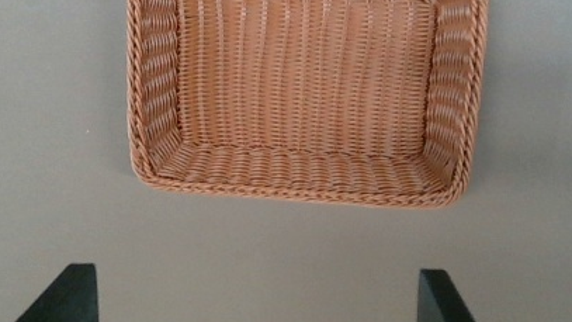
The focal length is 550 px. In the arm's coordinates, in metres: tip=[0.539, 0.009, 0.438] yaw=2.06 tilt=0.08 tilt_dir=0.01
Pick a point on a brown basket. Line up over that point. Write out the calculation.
Brown basket: at (295, 76)
Going straight down, the gripper lands at: (298, 87)
Error right in the image: about -0.003 m
Error up in the image: about 0.012 m
Image right, in the arm's axes = (cos(yaw), sin(yaw)) = (cos(2.06), sin(2.06)) = (-0.470, 0.883)
Image up, in the arm's axes = (-sin(yaw), cos(yaw)) = (-0.883, -0.470)
Move = error right * image right + error up * image up = -0.003 * (-0.470, 0.883) + 0.012 * (-0.883, -0.470) = (-0.009, -0.008) m
Goal = tip + move = (0.539, 0.009) + (-0.009, -0.008) = (0.530, 0.001) m
Length of the move = sqrt((-0.009)^2 + (-0.008)^2) = 0.012 m
Lined up before the move (within 0.02 m)? 0.012 < 0.02, so yes
